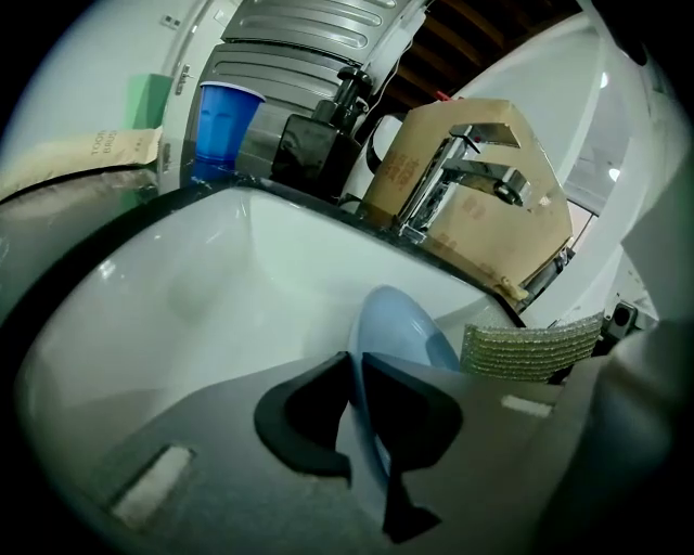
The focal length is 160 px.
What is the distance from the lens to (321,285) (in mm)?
210

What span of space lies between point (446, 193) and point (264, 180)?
225 millimetres

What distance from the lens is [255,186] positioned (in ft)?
0.457

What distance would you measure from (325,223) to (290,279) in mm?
83

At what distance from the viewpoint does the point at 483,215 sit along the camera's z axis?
269 millimetres

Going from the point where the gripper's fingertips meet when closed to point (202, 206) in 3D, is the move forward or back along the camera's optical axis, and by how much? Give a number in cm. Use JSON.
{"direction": "back", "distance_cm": 2.1}

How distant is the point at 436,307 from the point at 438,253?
0.313 feet

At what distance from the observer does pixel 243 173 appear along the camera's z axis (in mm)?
126

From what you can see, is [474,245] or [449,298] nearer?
[449,298]

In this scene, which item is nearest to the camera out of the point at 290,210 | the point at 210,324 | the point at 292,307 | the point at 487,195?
the point at 210,324

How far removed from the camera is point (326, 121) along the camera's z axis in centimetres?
12.2

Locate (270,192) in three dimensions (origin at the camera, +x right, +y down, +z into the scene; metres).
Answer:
(-0.079, -0.080, 0.145)

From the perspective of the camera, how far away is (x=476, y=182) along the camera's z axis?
146mm

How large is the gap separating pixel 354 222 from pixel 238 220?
0.390 feet

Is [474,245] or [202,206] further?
[474,245]

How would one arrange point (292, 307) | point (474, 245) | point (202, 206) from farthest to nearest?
point (474, 245) → point (292, 307) → point (202, 206)

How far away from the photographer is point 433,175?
0.186 m

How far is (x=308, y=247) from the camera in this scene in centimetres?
18.4

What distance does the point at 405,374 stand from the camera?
70mm

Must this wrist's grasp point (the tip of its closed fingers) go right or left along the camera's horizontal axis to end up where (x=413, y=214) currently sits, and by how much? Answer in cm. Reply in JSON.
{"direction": "right", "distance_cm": 8.1}

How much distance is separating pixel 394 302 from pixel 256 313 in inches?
5.88

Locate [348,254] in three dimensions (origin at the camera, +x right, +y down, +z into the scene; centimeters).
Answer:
(-0.2, -2.2, 19.4)

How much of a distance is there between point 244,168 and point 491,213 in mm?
419

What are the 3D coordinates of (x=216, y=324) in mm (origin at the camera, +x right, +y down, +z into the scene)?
(-123, 48, 123)

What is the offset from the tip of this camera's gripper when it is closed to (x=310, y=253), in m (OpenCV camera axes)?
(-0.054, -0.076, 0.078)

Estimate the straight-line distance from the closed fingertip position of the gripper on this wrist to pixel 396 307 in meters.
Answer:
0.070

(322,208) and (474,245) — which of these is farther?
(474,245)
